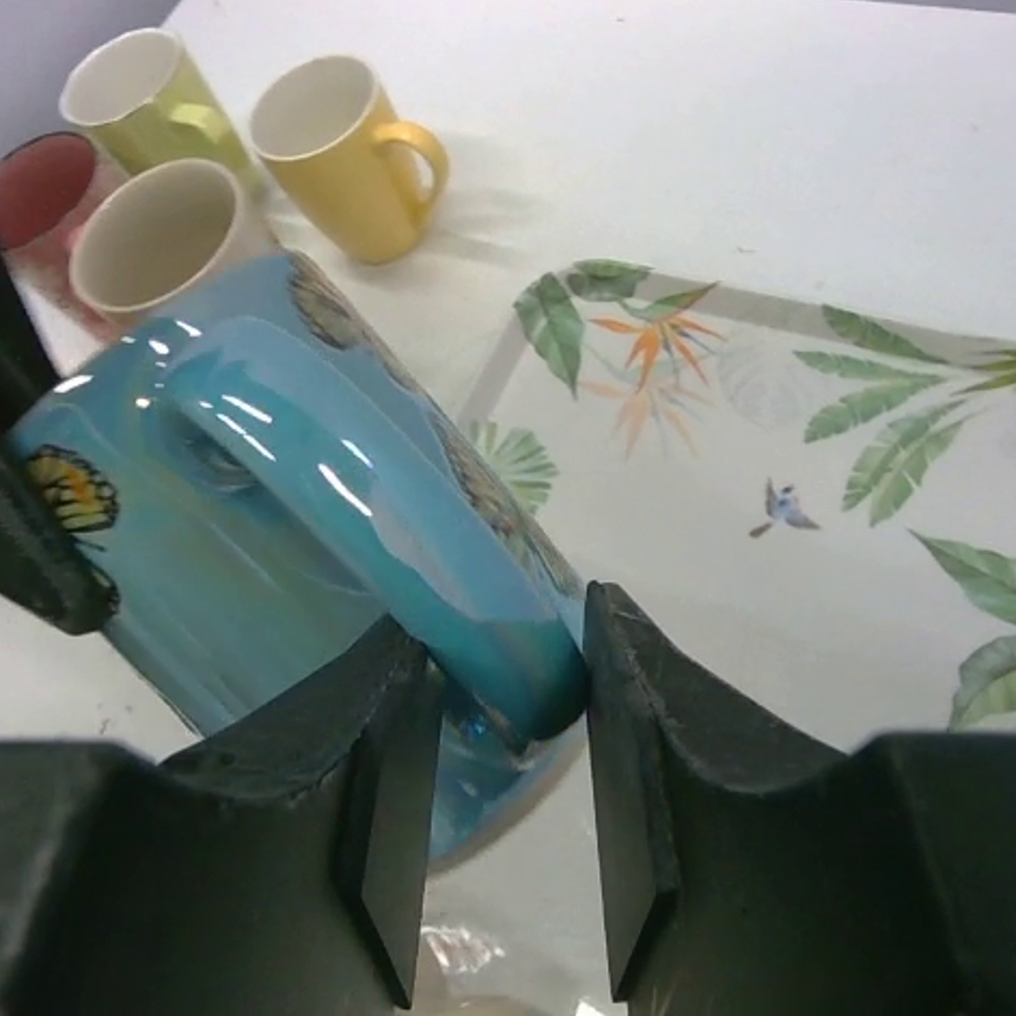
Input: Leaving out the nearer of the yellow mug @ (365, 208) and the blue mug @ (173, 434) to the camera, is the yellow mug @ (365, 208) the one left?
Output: yes
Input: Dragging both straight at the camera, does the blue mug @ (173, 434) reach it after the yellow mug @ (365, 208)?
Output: no
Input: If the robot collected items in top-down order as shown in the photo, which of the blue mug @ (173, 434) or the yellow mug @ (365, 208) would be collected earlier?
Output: the yellow mug
